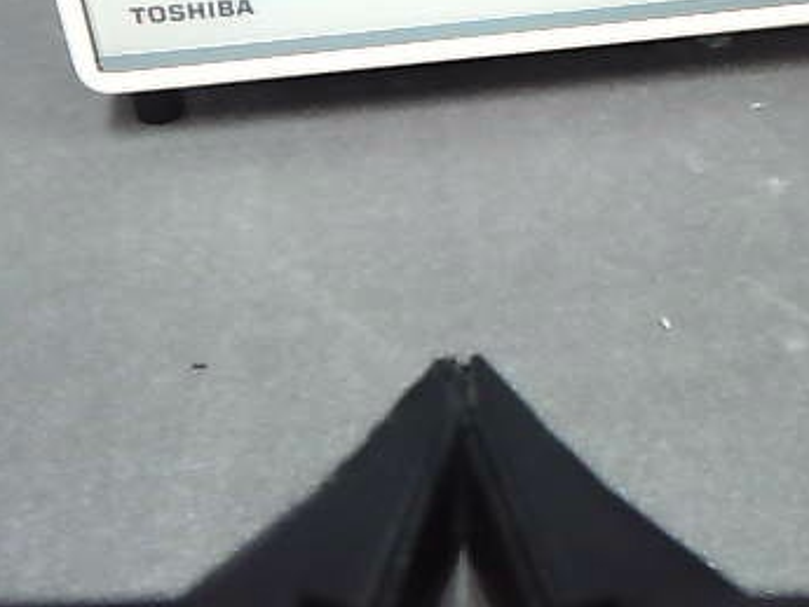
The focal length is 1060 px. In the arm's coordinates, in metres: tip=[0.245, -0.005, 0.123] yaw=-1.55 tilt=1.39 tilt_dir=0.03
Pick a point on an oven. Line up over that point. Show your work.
Oven: at (486, 19)
Where the gripper would land: below the image
Error right in the image: about 0.007 m
Error up in the image: about 0.271 m
Image right, in the arm's axes = (cos(yaw), sin(yaw)) = (cos(-1.55), sin(-1.55)) = (0.021, -1.000)
Image up, in the arm's axes = (-sin(yaw), cos(yaw)) = (1.000, 0.021)
Move = error right * image right + error up * image up = 0.007 * (0.021, -1.000) + 0.271 * (1.000, 0.021) = (0.271, -0.001) m
Target = tip + move = (0.245, -0.005) + (0.271, -0.001) = (0.516, -0.006) m
Distance to move = sqrt(0.271^2 + (-0.001)^2) = 0.271 m
Lined up before moving (within 0.02 m)? 0.271 >= 0.02, so no
